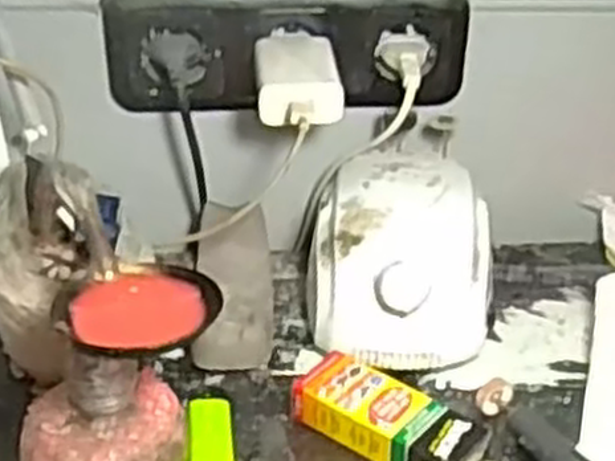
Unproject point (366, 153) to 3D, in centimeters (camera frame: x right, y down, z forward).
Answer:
(3.8, -4.9, 65.2)

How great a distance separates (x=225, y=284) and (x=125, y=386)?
166mm

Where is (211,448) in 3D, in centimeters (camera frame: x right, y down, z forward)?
(-4.8, 11.0, 52.4)

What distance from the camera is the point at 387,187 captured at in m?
0.61

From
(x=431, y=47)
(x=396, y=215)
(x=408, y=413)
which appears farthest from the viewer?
(x=431, y=47)

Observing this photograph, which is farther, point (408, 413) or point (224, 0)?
point (224, 0)

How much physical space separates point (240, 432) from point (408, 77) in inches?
9.24

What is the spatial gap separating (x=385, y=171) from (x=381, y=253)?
66 millimetres

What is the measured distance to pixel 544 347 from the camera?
0.61m

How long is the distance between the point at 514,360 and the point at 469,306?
0.167 feet

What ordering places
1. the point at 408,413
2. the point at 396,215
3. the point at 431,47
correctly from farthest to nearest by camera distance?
1. the point at 431,47
2. the point at 396,215
3. the point at 408,413

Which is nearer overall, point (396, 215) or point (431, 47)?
point (396, 215)

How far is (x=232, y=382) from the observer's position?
58.0cm

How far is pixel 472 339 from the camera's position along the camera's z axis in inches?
22.86

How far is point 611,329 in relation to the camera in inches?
22.02

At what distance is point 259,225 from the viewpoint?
0.68 m

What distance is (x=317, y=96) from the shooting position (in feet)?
1.94

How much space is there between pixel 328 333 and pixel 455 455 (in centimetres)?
11.6

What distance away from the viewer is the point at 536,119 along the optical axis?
2.339 ft

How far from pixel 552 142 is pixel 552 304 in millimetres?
132

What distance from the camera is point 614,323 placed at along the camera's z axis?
0.56 meters

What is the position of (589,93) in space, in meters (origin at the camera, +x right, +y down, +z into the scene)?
(0.193, -0.094, 0.695)
